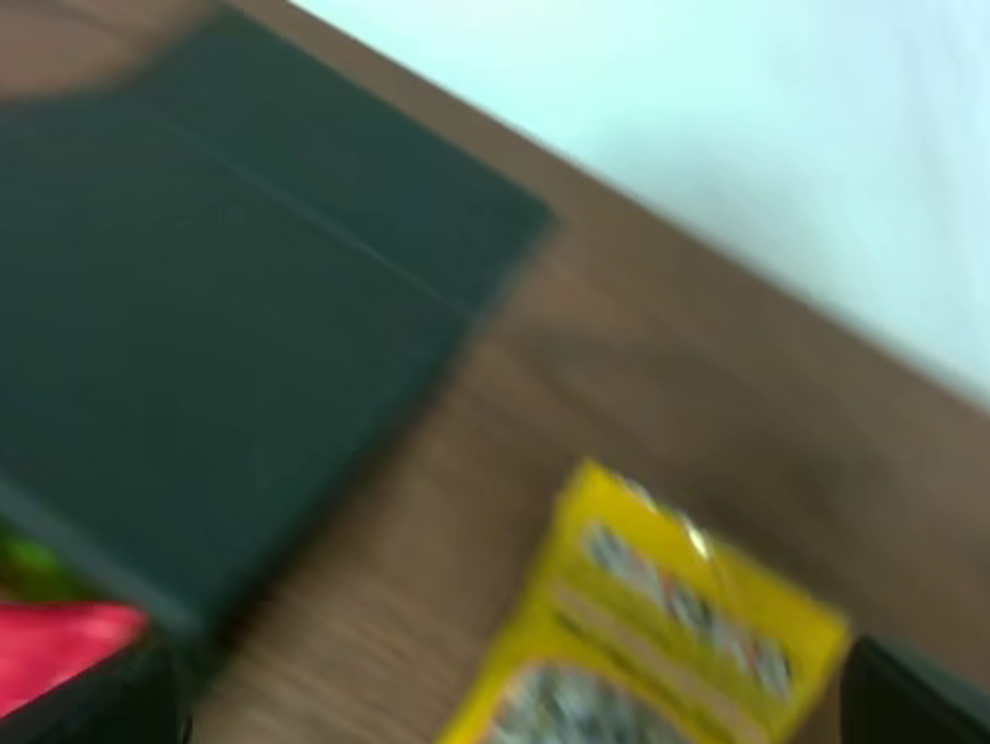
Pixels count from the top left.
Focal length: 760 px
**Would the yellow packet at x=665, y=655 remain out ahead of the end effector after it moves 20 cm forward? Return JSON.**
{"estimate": false}

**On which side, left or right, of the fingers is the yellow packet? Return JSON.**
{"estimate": "right"}

